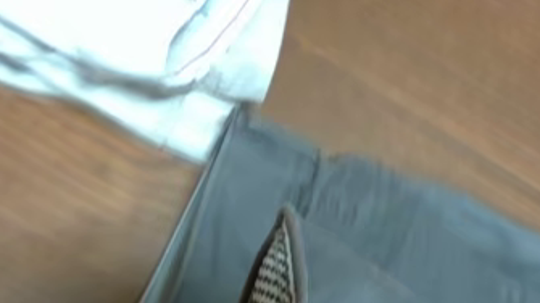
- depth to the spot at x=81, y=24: 242 mm
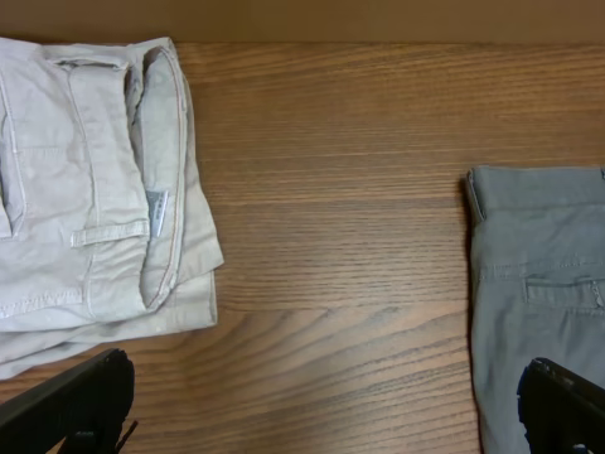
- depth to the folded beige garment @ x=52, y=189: 319 mm
